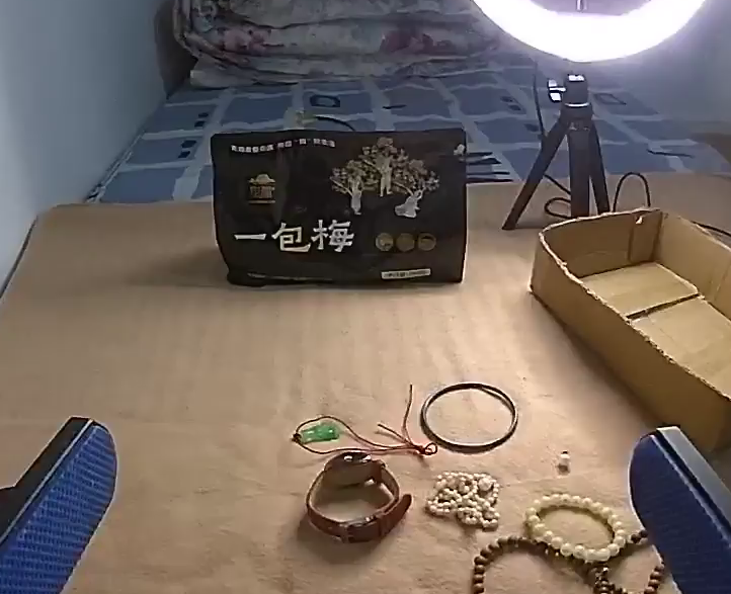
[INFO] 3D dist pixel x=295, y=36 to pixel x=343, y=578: 110.6 cm
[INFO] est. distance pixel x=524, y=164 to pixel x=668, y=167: 22.8 cm
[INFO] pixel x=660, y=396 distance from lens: 40.9 cm
